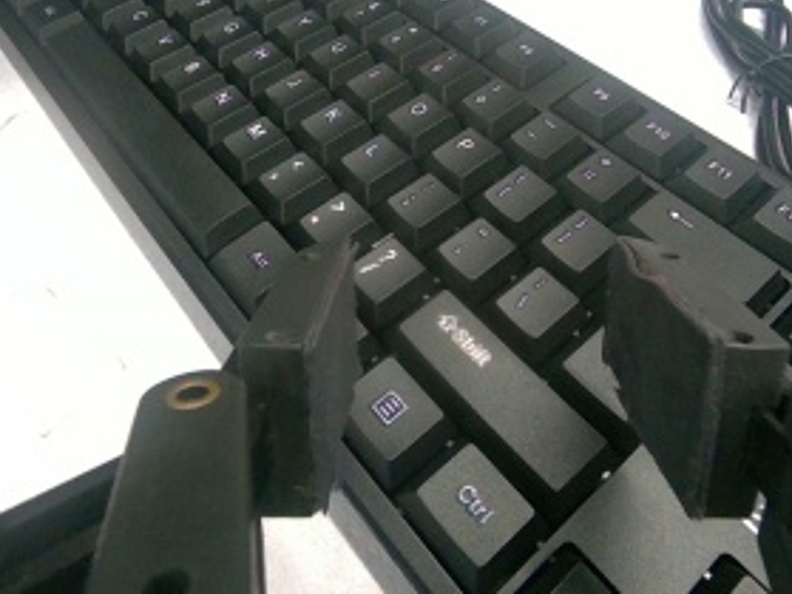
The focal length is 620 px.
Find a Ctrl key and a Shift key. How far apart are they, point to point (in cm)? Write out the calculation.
Ctrl key: at (472, 515), depth ≈ 10.8 cm
Shift key: at (552, 453), depth ≈ 11.3 cm
Gap across the image ≈ 1.8 cm
Depth gap = 11.3 - 10.8 = 0.5 cm
Distance = √(gap across the image² + depth gap²) = √(1.8² + 0.5²) = 1.9 cm
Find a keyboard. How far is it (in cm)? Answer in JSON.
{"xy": [305, 100], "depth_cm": 17.3}
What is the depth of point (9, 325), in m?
0.16
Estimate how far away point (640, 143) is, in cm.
15.7
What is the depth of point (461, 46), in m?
0.19
